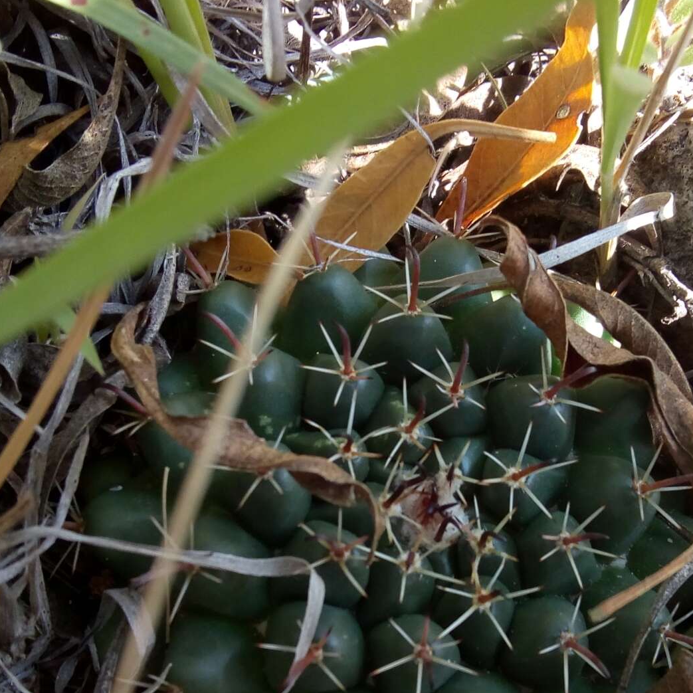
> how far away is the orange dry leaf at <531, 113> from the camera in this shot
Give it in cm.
23.2
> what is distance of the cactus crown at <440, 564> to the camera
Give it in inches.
7.6
